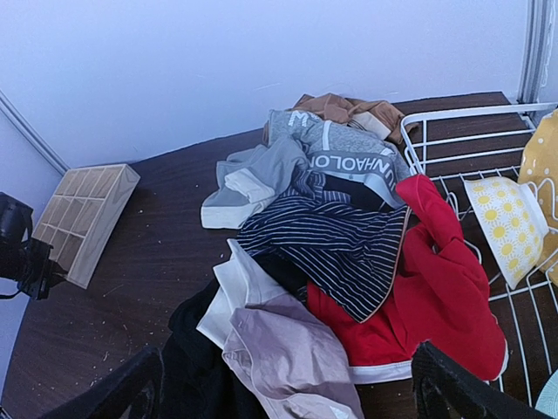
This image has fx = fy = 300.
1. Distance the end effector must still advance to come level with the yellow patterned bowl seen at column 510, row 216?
around 0.114 meters
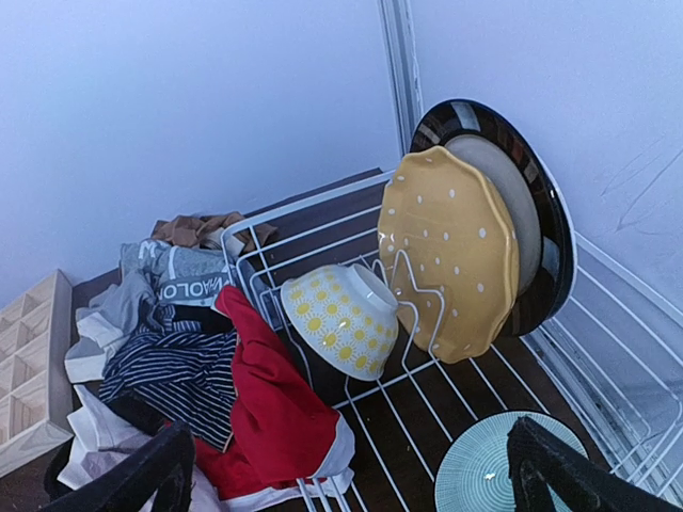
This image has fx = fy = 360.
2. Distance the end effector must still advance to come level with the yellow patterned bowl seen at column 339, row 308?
around 0.171 meters
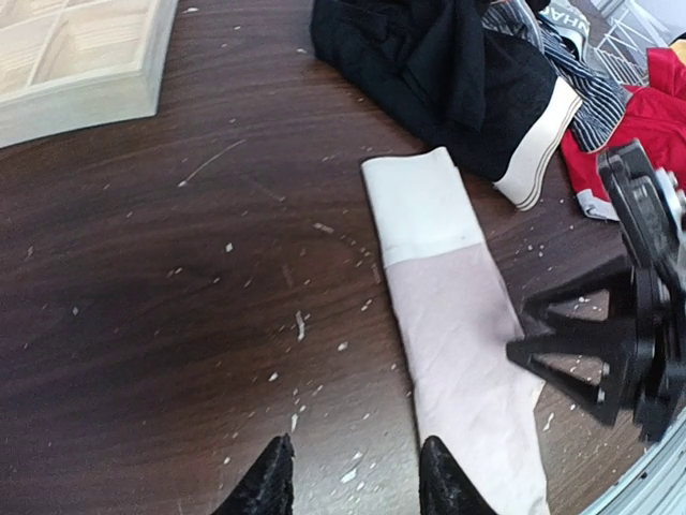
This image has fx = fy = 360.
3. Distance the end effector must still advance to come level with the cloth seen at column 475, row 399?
around 0.092 meters
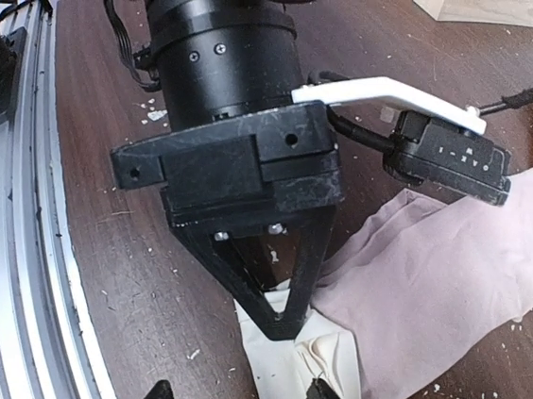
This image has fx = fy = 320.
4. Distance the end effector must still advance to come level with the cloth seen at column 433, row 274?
around 0.070 meters
